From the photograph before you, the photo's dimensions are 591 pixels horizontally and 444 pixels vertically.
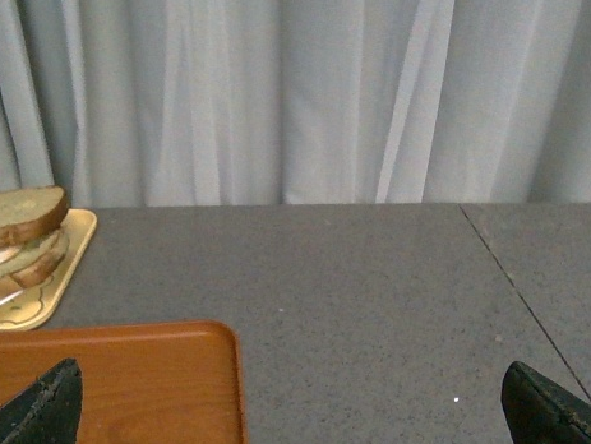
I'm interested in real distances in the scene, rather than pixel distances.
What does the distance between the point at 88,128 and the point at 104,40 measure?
4.24 inches

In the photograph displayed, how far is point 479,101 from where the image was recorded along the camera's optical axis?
62.5cm

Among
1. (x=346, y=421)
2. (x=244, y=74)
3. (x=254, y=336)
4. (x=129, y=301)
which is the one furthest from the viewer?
(x=244, y=74)

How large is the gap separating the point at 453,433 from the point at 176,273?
12.34 inches

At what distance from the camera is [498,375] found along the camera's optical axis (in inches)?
17.01

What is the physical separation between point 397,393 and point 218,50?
0.416m

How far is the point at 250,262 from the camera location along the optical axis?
0.567 m

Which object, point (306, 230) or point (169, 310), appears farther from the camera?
point (306, 230)

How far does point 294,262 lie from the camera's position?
1.870 ft

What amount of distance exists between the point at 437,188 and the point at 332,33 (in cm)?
25.2

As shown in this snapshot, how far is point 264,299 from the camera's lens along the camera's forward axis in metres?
0.509

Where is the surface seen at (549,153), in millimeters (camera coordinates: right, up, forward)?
(336, 89, 713)

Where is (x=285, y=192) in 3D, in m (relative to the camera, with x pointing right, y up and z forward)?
(-0.015, 0.039, 0.687)

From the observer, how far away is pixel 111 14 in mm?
565

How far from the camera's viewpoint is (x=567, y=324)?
49.6cm

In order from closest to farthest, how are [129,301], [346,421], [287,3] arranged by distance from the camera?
[346,421] < [129,301] < [287,3]

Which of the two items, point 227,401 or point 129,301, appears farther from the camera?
point 129,301

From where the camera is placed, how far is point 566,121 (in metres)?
0.685

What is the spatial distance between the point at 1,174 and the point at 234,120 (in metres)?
0.309

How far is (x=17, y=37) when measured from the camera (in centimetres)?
54.7

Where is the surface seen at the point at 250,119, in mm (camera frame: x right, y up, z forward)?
(-57, 129, 650)

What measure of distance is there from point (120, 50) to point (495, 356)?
50.9 centimetres

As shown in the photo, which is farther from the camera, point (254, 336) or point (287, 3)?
point (287, 3)
